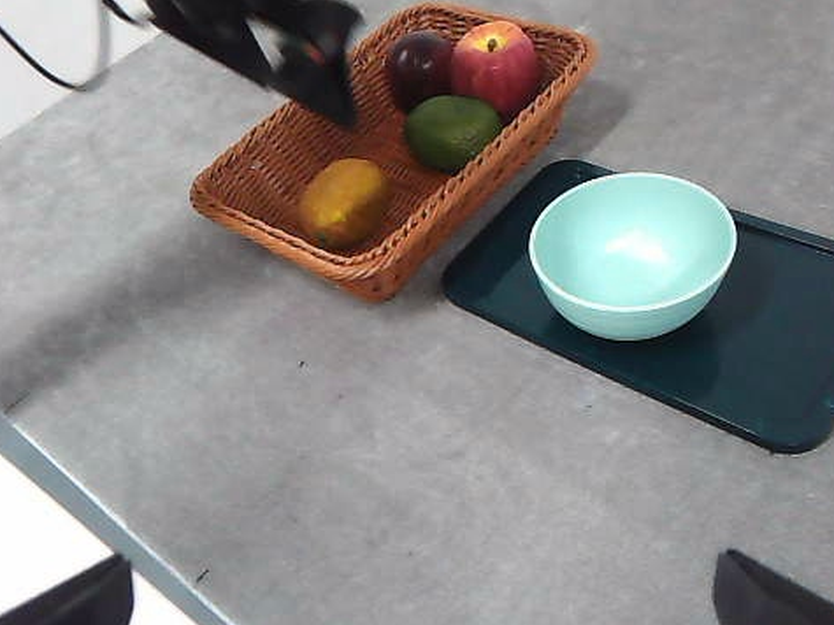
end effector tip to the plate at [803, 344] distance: 16.5 inches
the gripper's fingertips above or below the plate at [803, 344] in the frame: below
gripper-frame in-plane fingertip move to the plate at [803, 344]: right by 8.9 inches / down by 3.0 inches
